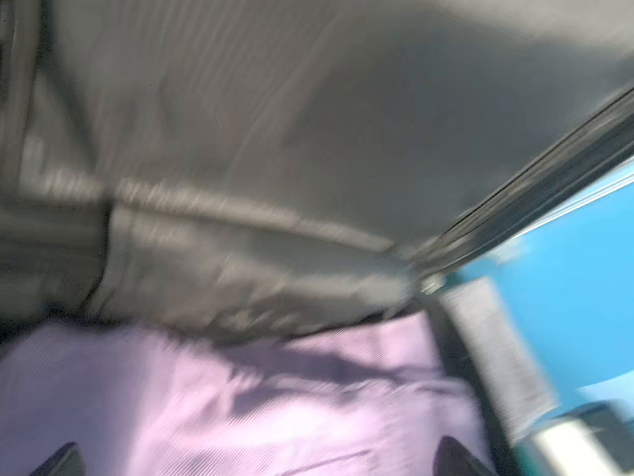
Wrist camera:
- how far apart pixel (x=20, y=229) and pixel (x=272, y=363)
[millimeters]
- 164 mm
- What's the distance from my viewpoint to pixel (x=233, y=165) in millimeters?
- 132 mm
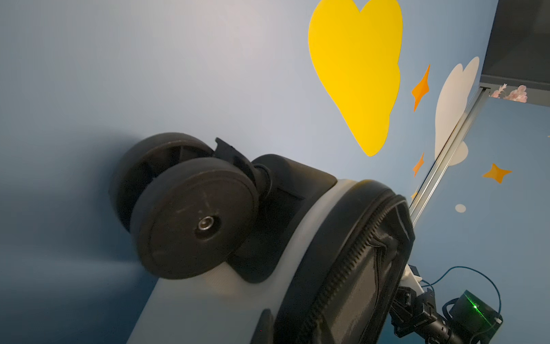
- how far apart pixel (x=488, y=107) and pixel (x=500, y=248)
[millimeters]
- 415 mm
- What's the distance from my viewpoint to pixel (x=497, y=166) in millimeters?
- 643 mm
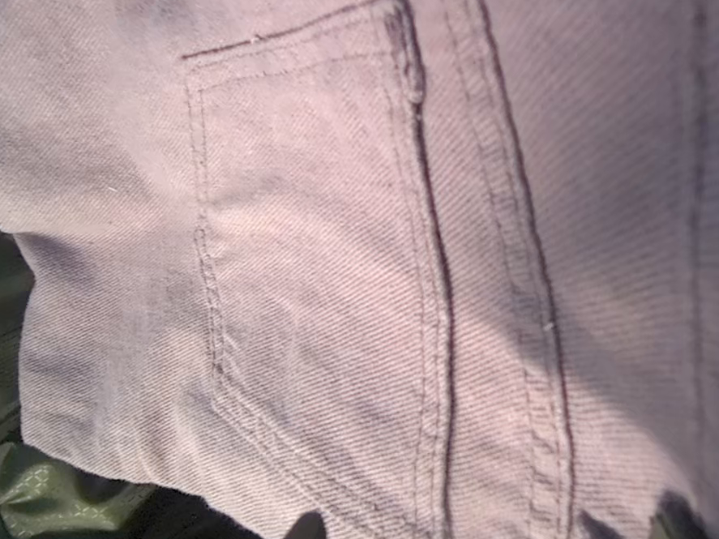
- how far apart pixel (x=454, y=343) and pixel (x=104, y=175)
[millimeters]
- 143 mm
- What's the distance from my viewpoint to pixel (x=131, y=404) in millimeters?
- 227 mm
